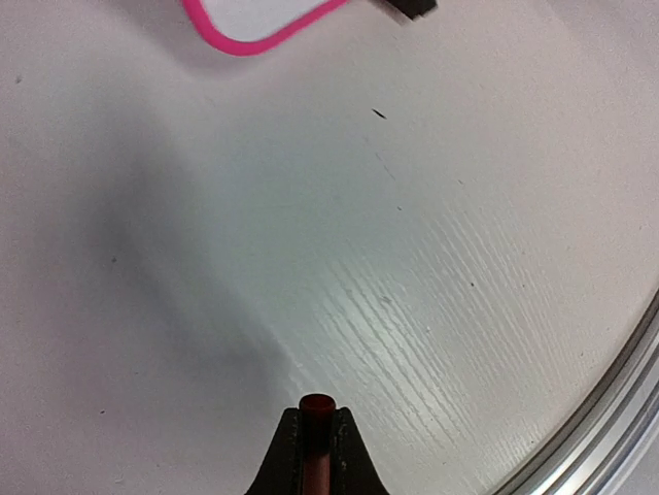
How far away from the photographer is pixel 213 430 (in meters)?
0.13

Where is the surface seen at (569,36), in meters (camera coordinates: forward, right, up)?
(0.179, 0.180, 0.147)

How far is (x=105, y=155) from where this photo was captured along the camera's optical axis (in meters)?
0.13

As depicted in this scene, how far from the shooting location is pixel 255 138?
0.14 m

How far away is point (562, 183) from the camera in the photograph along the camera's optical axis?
0.535 feet

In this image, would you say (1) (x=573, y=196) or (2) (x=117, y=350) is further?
(1) (x=573, y=196)

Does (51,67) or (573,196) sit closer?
(51,67)

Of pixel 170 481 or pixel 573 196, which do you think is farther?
pixel 573 196

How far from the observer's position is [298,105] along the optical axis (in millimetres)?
143

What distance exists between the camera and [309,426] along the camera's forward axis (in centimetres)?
8.7

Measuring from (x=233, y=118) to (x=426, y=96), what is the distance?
90mm

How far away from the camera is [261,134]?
0.14m

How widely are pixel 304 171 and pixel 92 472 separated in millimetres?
173

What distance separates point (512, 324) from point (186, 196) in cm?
16.0

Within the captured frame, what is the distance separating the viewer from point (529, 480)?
0.470 feet

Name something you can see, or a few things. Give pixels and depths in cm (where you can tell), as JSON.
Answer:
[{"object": "aluminium rail", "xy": [619, 413]}, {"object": "short red-brown cylinder", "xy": [315, 443], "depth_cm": 8.7}]

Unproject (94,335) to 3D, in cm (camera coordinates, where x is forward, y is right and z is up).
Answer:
(12.3, -9.5, -4.0)

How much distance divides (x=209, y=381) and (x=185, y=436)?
2.9 centimetres
